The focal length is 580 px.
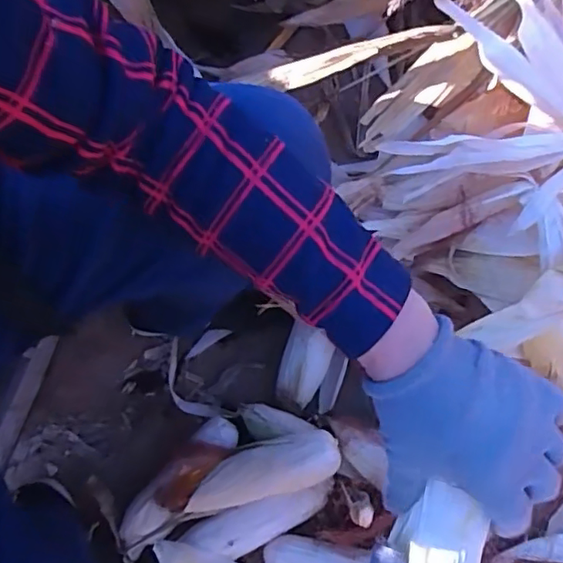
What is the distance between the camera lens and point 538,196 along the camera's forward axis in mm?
578

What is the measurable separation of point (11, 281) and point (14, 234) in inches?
1.37

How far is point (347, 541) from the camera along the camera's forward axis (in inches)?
25.59

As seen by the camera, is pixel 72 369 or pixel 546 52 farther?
pixel 72 369

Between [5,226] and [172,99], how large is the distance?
0.161 meters

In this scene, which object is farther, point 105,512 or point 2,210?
point 105,512

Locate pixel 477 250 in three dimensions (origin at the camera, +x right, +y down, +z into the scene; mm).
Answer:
(223, -35, 655)

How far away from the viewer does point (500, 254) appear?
2.123ft

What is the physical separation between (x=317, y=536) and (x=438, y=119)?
48.6 cm

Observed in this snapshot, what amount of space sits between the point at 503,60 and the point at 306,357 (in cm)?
39.0

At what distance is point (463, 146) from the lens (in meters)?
0.573

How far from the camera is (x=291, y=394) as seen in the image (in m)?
0.717

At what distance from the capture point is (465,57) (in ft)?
1.851

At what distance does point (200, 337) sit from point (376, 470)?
0.277 metres

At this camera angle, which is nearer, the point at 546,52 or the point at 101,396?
the point at 546,52

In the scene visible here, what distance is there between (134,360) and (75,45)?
1.833 ft

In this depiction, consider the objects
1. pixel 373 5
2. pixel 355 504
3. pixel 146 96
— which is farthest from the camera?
pixel 373 5

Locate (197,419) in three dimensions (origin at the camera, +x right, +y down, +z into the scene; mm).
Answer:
(-108, 177, 739)

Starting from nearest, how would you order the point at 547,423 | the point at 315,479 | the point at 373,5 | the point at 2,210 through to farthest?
the point at 547,423
the point at 2,210
the point at 315,479
the point at 373,5

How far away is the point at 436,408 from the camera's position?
1.042ft

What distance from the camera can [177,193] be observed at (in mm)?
315

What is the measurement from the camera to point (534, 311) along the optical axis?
55.3 cm

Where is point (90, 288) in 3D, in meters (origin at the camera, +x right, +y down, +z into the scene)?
(-0.139, 0.005, 0.421)
